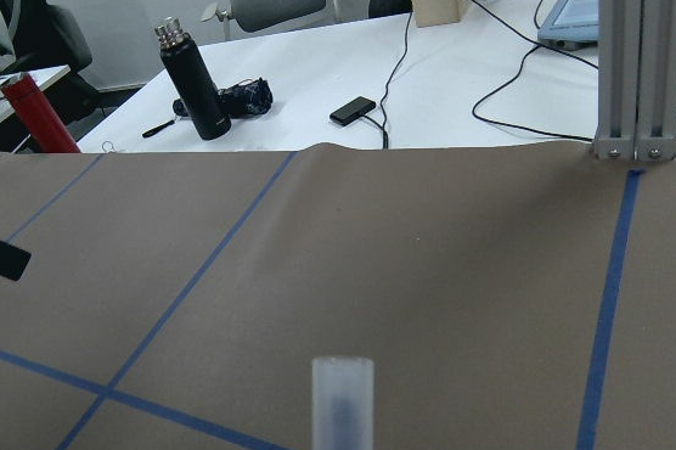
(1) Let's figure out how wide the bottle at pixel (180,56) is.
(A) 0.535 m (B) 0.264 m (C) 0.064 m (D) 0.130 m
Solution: C
